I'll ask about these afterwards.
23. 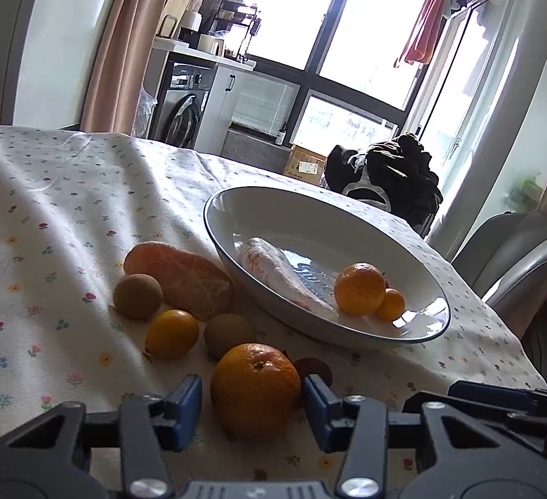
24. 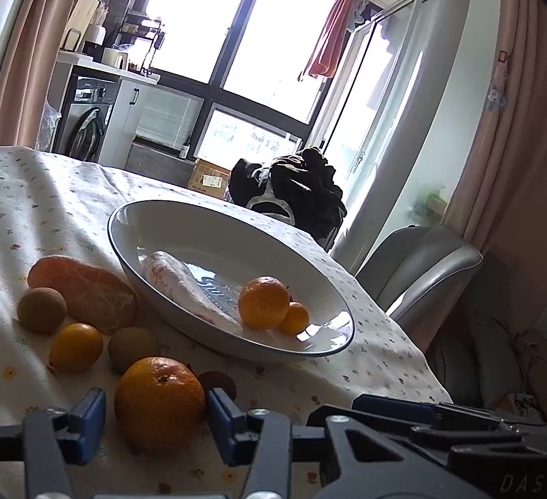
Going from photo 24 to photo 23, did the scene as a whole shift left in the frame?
No

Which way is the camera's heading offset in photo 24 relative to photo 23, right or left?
Right

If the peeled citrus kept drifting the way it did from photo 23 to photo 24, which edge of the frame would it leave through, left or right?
Left

